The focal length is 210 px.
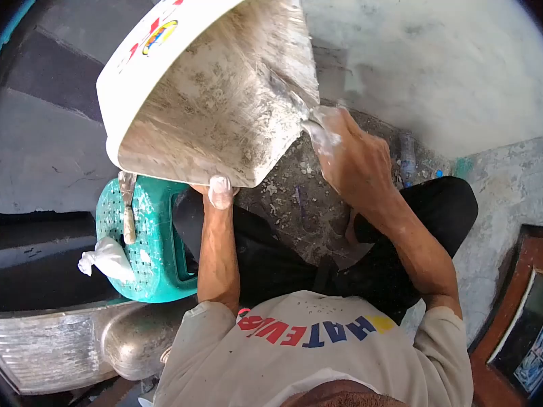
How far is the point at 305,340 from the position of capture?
24.7 cm

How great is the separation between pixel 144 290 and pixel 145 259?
0.082 m

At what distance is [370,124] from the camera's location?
76.2cm

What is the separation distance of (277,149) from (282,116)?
5.4 cm

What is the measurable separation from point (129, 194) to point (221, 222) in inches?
10.01

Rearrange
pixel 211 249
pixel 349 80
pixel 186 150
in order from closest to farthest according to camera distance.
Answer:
pixel 186 150
pixel 211 249
pixel 349 80

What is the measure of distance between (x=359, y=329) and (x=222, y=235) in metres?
0.260

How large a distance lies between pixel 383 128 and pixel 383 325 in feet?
2.547

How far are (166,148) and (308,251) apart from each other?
717 millimetres

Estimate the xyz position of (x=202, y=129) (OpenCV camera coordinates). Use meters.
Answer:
(-0.113, -0.121, 0.314)

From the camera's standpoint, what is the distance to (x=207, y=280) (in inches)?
13.65

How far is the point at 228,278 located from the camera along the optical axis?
1.173 ft

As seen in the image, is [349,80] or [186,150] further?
[349,80]

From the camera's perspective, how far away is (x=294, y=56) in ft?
0.588

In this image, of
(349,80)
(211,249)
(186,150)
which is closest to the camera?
(186,150)

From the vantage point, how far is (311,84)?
0.752 feet

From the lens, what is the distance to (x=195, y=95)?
0.817 ft

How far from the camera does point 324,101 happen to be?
0.789m

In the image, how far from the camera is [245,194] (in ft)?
2.711

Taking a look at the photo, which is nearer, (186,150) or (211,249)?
(186,150)

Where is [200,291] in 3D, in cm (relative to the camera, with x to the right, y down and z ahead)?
(-13.4, 16.5, 35.5)

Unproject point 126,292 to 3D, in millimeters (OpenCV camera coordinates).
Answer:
(-373, 225, 404)
